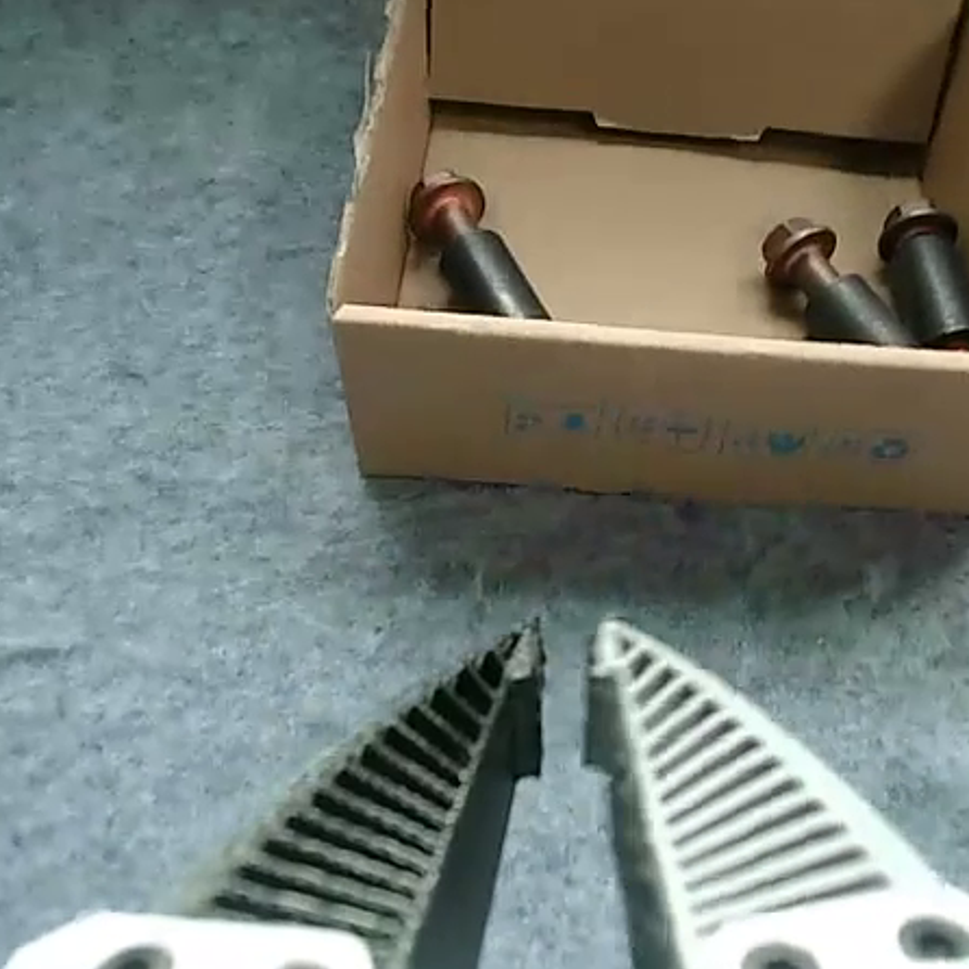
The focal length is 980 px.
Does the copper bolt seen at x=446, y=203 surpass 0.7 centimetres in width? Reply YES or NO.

YES

